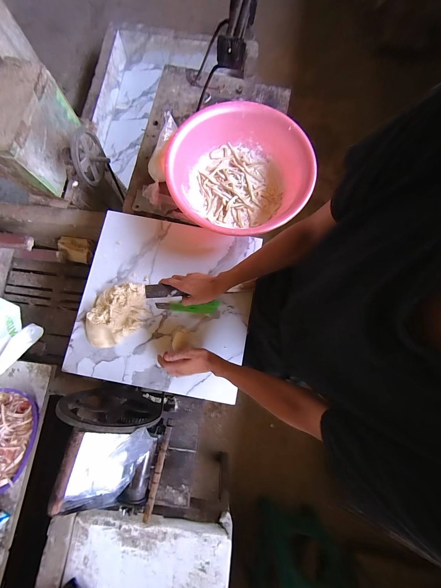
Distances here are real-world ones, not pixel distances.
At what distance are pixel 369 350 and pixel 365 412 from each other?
6.3 cm

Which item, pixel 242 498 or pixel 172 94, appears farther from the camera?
pixel 242 498

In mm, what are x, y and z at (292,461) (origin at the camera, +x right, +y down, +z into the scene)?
(449, 1049, 1406)

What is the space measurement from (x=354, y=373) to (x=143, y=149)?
2.896 ft

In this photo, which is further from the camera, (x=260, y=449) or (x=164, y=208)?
(x=260, y=449)

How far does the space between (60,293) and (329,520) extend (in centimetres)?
182.7

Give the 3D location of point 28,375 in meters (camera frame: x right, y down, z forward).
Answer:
(-0.702, 0.298, 0.822)

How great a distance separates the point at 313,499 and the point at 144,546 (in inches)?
39.17

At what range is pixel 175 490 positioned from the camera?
78.3 centimetres

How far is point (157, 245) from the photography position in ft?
2.28

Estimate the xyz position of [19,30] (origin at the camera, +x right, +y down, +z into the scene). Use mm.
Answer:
(-1106, -1447, 1235)

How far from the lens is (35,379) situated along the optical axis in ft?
2.70

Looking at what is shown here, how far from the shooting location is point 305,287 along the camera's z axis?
0.38 m

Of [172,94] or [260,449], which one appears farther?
[260,449]

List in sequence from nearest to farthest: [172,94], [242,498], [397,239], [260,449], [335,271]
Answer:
1. [397,239]
2. [335,271]
3. [172,94]
4. [242,498]
5. [260,449]

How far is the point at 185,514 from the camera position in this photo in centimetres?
83.2

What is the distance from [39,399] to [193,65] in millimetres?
2600

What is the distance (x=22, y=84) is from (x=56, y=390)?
104.9 centimetres

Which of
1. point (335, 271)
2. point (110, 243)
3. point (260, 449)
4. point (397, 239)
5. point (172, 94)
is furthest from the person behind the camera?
point (260, 449)

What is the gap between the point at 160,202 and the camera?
729 millimetres

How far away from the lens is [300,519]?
121.8 centimetres

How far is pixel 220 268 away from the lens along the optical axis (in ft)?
2.25

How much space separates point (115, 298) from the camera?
2.094 ft
